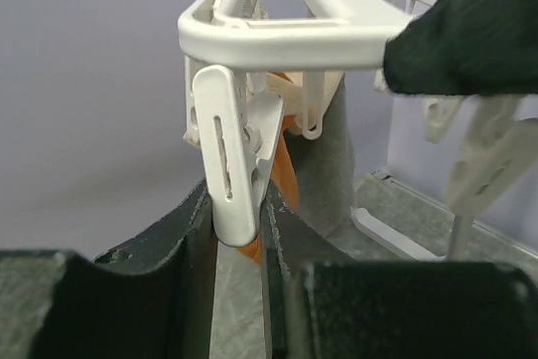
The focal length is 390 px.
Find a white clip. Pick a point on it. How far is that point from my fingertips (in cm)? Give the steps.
Where the fingertips would meet: pixel (241, 185), depth ≈ 14.9 cm
White clip: pixel (239, 123), depth ≈ 12.0 cm
Forward = object depth - fingertip depth = 12.0 - 14.9 = -2.9 cm
Right of the fingertips ≈ 0.1 cm
Down from the fingertips ≈ -2.2 cm
Total distance = sqrt(forward^2 + right^2 + down^2) = sqrt((-2.9)^2 + 0.1^2 + (-2.2)^2) = 3.6 cm
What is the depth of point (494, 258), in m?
0.624
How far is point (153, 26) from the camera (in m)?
0.457
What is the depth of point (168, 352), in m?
0.066
